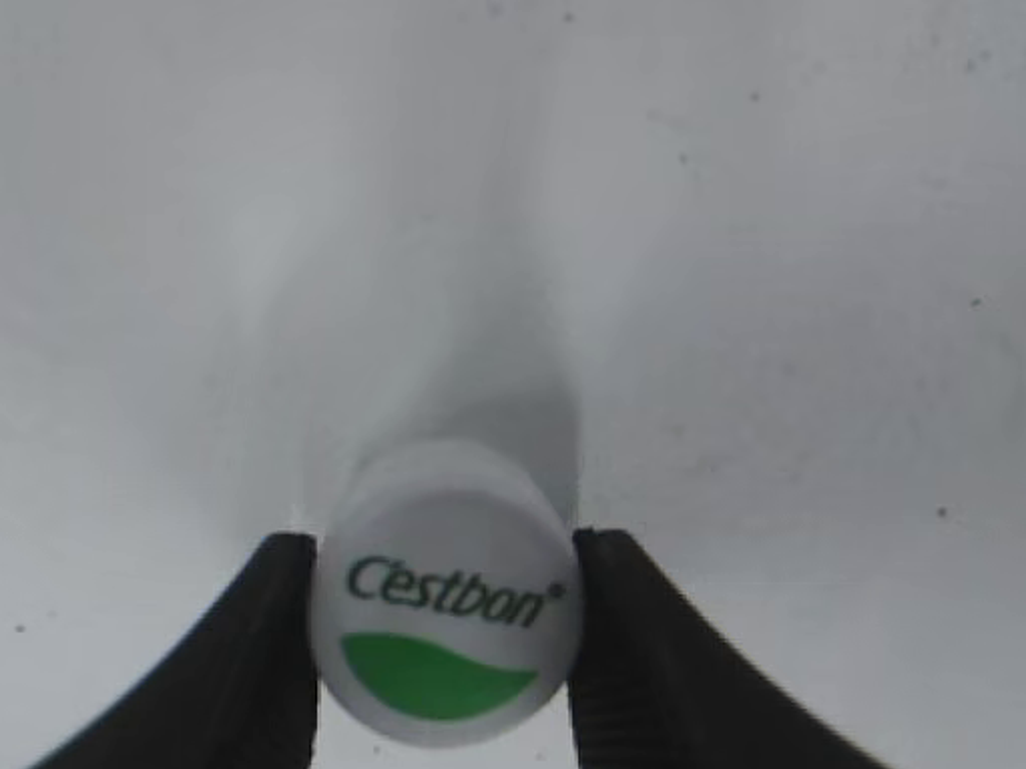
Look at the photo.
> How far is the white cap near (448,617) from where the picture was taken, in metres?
The white cap near (448,617) sits about 0.104 m away.
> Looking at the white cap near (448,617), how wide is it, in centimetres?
It measures about 2.9 cm.
